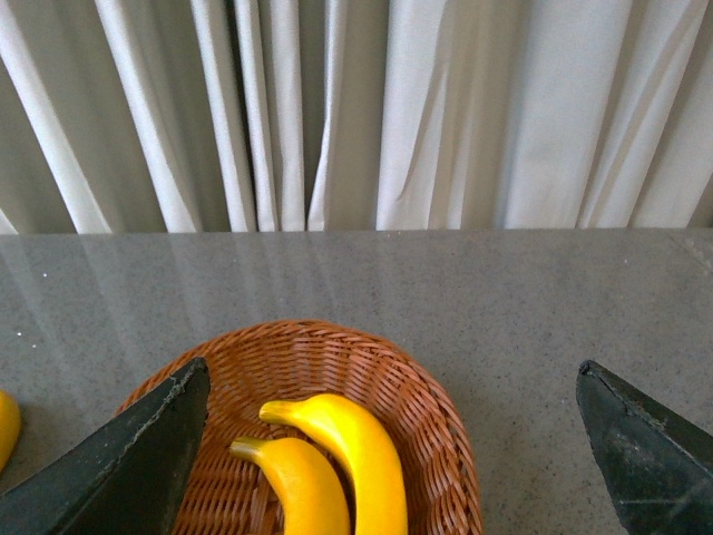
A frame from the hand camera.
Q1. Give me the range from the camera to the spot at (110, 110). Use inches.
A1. 23.5 inches

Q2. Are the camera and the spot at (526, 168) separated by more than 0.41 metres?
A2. yes

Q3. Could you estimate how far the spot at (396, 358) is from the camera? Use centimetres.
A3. 33.6 centimetres

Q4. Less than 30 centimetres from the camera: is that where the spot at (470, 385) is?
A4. no

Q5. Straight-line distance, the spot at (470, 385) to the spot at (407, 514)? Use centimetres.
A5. 16.3 centimetres

